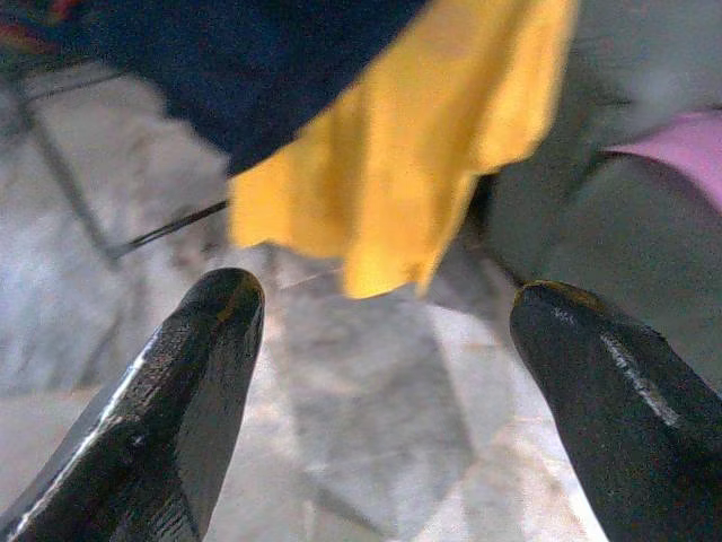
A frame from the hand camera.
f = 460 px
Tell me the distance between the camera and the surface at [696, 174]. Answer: Approximately 58.3 centimeters.
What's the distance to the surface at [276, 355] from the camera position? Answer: The surface at [276, 355] sits about 82.8 centimeters away.
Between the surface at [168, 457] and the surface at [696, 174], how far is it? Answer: roughly 70.4 centimeters
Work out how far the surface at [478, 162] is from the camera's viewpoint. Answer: It's 57.3 centimeters away.
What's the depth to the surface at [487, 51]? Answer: Roughly 49.1 centimeters.
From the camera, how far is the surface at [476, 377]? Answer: 86.6 centimeters or so.
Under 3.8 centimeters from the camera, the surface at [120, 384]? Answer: no
